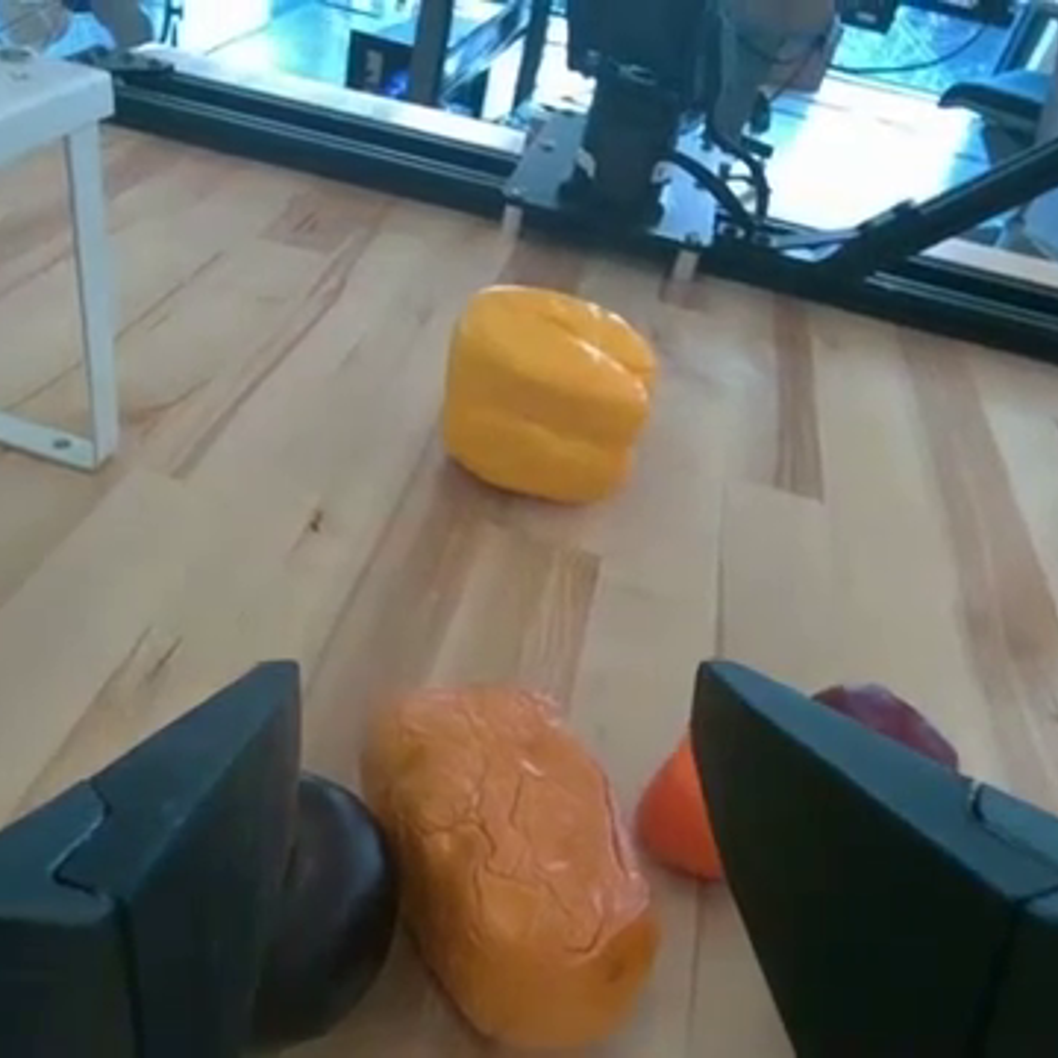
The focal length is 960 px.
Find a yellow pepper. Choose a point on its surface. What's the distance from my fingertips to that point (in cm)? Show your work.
Where the fingertips would meet: at (514, 705), depth ≈ 11.0 cm
Yellow pepper: at (548, 362), depth ≈ 34.0 cm
Ahead = object depth − fingertip depth = 34.0 − 11.0 = 23.0 cm
Right of the fingertips ≈ 3.3 cm
Down from the fingertips ≈ -8.2 cm
Total distance = √(ahead² + right² + down²) = √(23.0² + 3.3² + (-8.2)²) = 24.6 cm
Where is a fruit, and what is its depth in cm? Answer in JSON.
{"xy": [527, 915], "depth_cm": 19.1}
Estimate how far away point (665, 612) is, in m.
0.34
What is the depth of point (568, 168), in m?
0.59
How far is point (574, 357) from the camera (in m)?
0.34
